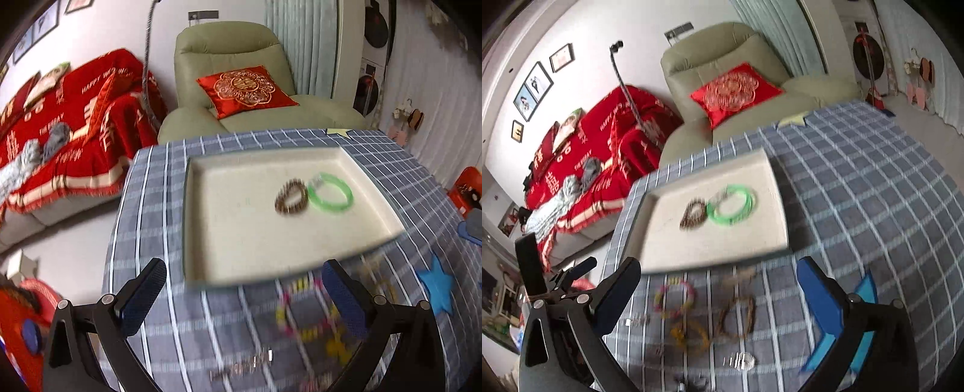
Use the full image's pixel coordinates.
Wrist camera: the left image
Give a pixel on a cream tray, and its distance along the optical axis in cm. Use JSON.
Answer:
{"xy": [241, 235], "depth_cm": 22.2}

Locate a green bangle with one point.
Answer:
(345, 193)

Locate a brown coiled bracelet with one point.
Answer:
[281, 207]

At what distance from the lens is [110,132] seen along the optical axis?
1.892 ft

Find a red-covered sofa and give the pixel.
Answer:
[75, 120]

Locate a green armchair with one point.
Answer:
[228,45]

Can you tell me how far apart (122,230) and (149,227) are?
4.5 centimetres

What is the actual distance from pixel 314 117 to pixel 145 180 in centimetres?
73.5

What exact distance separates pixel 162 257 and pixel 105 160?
0.732 metres

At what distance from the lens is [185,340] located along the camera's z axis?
0.143m

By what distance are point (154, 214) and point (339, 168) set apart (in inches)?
13.04

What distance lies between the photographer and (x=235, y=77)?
0.799 meters

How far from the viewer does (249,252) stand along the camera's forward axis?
207 millimetres

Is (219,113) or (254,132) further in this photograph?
(219,113)

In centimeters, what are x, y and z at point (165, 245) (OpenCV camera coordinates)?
(-9.8, 5.0, 21.7)

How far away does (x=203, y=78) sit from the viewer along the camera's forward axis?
0.835m

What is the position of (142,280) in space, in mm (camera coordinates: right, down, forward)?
(-50, 38, 79)

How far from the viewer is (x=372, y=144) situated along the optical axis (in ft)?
1.337

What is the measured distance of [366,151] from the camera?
37.5 cm

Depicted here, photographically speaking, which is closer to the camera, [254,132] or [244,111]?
[254,132]

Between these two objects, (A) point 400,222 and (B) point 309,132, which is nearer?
(A) point 400,222

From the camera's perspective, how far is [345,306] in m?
0.070
